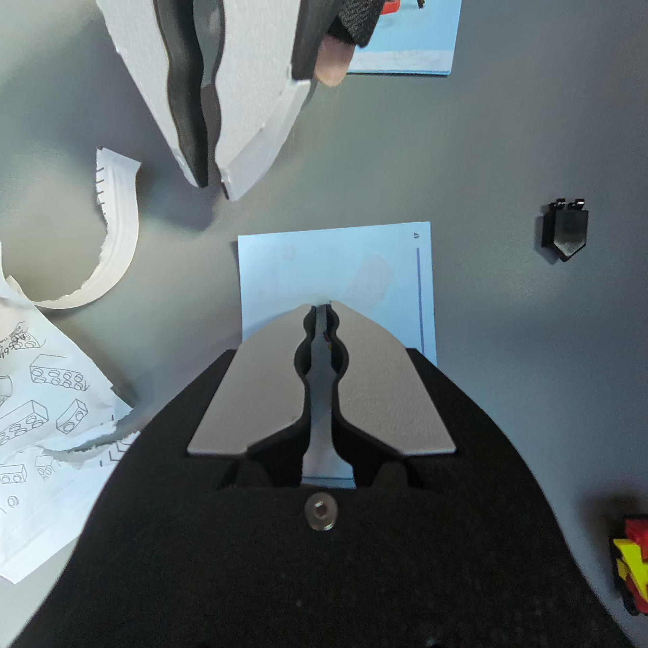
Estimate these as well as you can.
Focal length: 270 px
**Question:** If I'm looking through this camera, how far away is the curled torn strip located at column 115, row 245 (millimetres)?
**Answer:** 160 millimetres.

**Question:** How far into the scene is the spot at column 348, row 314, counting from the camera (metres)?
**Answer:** 0.114 metres or so.

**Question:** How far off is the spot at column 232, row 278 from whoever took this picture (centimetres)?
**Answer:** Estimated at 15.4 centimetres.

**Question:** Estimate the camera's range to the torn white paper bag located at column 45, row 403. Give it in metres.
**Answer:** Approximately 0.143 metres.

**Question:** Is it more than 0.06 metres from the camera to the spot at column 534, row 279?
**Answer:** yes

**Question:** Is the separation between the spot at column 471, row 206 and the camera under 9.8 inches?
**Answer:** yes

